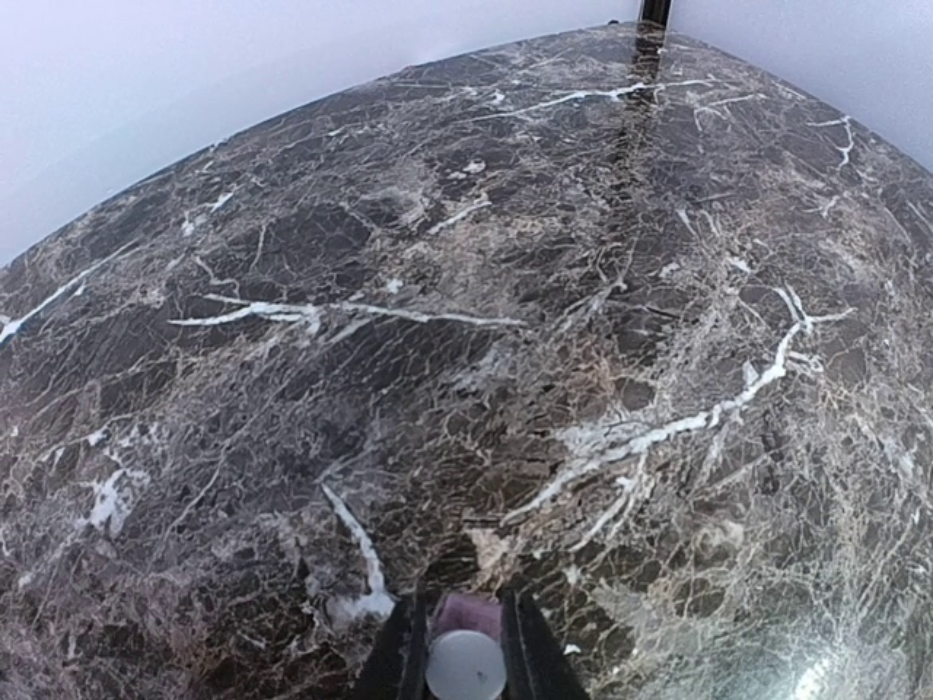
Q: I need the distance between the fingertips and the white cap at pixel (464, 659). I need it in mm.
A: Around 11 mm to the white cap at pixel (464, 659).
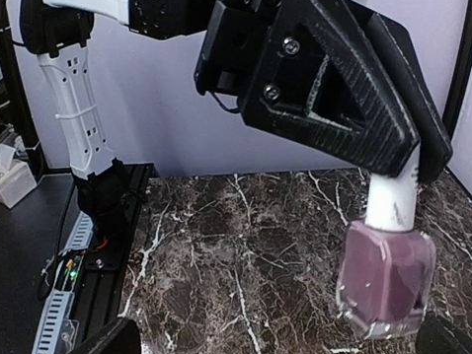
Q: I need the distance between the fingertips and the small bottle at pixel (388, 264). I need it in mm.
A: Around 40 mm to the small bottle at pixel (388, 264).
